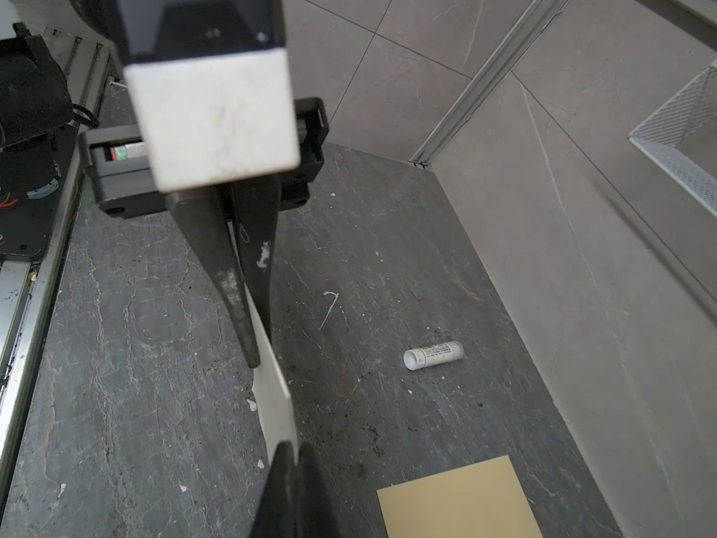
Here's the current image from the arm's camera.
Relative to point (x=162, y=341), how far back does point (x=478, y=306) sit, in cm? 33.5
How far off is point (x=68, y=486) from whoever took this picture, in cm? 21.4
what is distance of point (x=193, y=534) to the camera
[cm] 24.5
How far is point (x=0, y=529) from me, looking through this camera, in cm? 18.3
Estimate the true distance between point (x=162, y=341) and point (x=478, y=306). [cm] 53.1
Point (x=0, y=529) to point (x=193, y=534), how far, in cm? 13.4
Which object has the greater depth, point (x=489, y=232) or point (x=188, y=215)? point (x=489, y=232)
Point (x=489, y=232) and point (x=188, y=215): distance, in cm? 72.0
